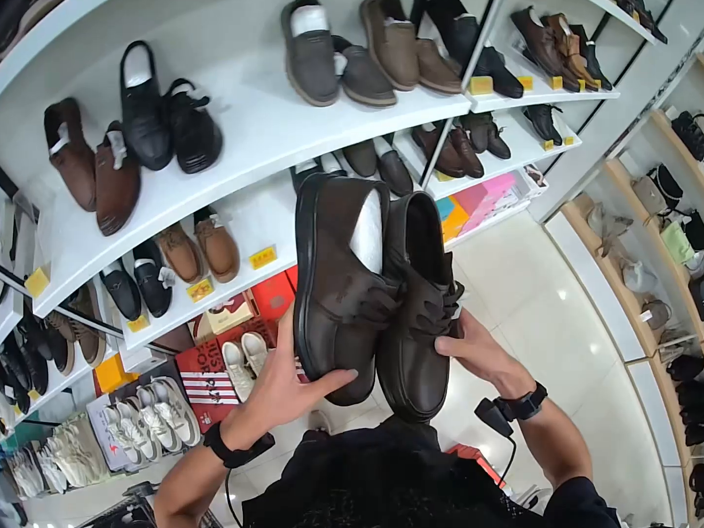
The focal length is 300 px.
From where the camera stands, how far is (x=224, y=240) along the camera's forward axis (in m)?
0.80

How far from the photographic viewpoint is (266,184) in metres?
0.94

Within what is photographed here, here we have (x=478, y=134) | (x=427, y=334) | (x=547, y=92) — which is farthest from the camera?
(x=478, y=134)

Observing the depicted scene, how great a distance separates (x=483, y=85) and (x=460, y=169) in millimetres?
369

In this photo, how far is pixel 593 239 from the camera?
158.7cm

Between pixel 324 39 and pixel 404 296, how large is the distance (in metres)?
0.50

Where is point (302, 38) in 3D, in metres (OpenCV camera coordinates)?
(-0.109, -0.431, 0.458)

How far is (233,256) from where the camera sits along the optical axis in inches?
31.92

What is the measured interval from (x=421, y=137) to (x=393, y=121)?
0.55 m

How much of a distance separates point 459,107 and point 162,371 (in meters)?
1.29

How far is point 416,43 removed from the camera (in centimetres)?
54.2

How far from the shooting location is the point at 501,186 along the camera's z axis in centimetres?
127.0

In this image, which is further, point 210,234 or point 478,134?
point 478,134

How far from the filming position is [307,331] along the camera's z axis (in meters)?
0.32

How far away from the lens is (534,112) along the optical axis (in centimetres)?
110.1

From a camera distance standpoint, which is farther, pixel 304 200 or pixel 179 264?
pixel 179 264

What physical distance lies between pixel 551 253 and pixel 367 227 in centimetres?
201.9

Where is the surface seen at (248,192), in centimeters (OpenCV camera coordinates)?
(-34.3, -23.3, 93.6)

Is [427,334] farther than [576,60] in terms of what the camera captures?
No

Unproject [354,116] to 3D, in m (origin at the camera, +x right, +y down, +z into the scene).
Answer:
(-0.002, -0.291, 0.550)

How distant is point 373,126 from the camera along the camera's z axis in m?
0.55

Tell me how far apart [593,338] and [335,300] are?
2.15 meters

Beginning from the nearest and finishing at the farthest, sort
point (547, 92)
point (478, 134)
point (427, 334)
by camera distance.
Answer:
point (427, 334) → point (547, 92) → point (478, 134)
